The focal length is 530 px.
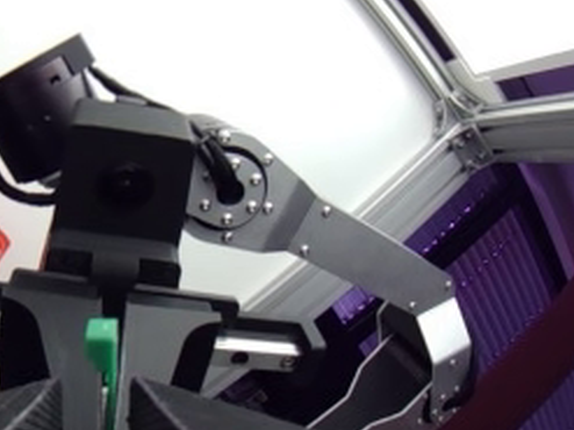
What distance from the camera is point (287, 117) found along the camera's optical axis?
30.52 inches

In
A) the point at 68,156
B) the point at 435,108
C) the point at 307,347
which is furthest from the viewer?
the point at 435,108

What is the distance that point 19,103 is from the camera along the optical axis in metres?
0.205

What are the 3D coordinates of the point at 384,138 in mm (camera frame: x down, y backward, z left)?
(-117, -817, -158)

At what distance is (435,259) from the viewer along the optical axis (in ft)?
8.901

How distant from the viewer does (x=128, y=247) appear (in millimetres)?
175

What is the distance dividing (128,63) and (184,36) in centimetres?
9.2

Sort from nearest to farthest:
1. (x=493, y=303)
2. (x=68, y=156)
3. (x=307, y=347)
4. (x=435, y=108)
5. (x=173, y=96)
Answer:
(x=68, y=156) → (x=307, y=347) → (x=173, y=96) → (x=435, y=108) → (x=493, y=303)

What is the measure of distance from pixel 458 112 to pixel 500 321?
239.8 centimetres

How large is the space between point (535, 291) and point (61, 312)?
321.1 cm

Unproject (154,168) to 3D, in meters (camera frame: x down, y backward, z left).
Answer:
(-0.016, -0.172, 0.044)

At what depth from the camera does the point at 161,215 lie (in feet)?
0.589

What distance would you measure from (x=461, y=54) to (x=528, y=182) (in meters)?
2.247

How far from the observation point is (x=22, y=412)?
6.6 centimetres

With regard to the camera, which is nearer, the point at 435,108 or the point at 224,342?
the point at 224,342

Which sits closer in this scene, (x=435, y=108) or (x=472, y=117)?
(x=472, y=117)

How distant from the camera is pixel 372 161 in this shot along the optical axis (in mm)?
815

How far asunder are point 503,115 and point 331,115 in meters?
0.262

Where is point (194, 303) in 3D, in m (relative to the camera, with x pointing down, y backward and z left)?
(0.029, -0.173, 0.031)

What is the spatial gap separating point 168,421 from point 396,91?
80.0cm

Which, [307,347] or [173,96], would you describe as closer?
[307,347]

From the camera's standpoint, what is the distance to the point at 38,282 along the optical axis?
15.4 centimetres

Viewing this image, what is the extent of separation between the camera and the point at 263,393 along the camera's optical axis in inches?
77.69
